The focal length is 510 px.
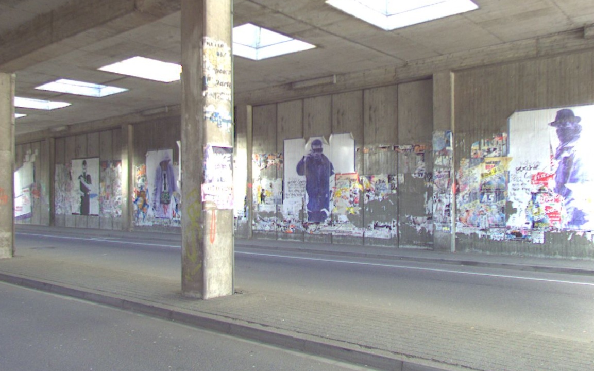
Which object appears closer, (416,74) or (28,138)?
(416,74)

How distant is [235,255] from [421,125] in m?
8.28

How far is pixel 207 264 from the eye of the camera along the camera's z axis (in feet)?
21.5

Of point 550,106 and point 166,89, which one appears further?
point 166,89

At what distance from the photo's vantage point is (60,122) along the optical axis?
23.2 metres

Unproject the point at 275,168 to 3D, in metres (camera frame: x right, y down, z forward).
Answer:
(-0.70, -0.53, 16.91)

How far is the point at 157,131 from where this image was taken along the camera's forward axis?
2084 cm

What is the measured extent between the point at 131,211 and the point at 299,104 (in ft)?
32.0

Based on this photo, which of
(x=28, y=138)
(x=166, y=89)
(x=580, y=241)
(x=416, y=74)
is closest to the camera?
(x=580, y=241)

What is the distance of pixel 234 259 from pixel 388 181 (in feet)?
27.0

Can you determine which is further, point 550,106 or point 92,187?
point 92,187

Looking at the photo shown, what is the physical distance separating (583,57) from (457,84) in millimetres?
2762

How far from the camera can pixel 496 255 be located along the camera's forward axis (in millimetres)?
12260

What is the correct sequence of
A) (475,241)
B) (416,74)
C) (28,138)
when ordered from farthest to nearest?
(28,138) > (416,74) > (475,241)

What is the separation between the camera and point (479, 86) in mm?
12811

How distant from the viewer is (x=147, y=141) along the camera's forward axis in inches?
837

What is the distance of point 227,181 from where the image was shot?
270 inches

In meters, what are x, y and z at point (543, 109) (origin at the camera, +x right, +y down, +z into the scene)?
(5.59, -1.68, 11.94)

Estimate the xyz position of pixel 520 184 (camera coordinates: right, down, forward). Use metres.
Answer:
(5.20, -0.03, 12.20)

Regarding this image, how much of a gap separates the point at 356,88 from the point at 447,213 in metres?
4.32

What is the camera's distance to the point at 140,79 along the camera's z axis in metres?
14.9

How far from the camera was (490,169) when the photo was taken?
12.6 meters

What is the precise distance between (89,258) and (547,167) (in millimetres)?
11083
